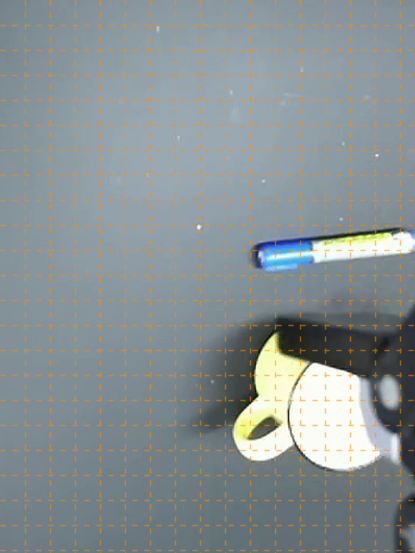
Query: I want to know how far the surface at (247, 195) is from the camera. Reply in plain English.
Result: The surface at (247, 195) sits 626 millimetres from the camera.
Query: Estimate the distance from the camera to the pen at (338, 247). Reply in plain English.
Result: The estimated depth of the pen at (338, 247) from the camera is 642 millimetres.
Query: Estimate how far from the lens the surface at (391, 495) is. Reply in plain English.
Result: The surface at (391, 495) has a depth from the camera of 721 millimetres.
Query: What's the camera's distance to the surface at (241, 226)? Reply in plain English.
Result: The distance between the lens and the surface at (241, 226) is 630 millimetres.
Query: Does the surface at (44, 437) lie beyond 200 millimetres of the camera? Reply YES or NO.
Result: YES
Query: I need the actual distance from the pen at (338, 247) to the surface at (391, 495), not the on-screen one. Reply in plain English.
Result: The straight-line distance between the pen at (338, 247) and the surface at (391, 495) is 230 millimetres.
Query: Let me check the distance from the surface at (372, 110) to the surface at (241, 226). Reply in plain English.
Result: The estimated distance from the surface at (241, 226) to the surface at (372, 110) is 136 millimetres.
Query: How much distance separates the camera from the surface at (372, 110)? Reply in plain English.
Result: The range from the camera to the surface at (372, 110) is 641 millimetres.
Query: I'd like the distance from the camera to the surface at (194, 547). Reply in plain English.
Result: The distance from the camera to the surface at (194, 547) comes out to 676 millimetres.
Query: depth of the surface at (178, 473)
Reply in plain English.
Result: The camera is separated from the surface at (178, 473) by 658 millimetres.
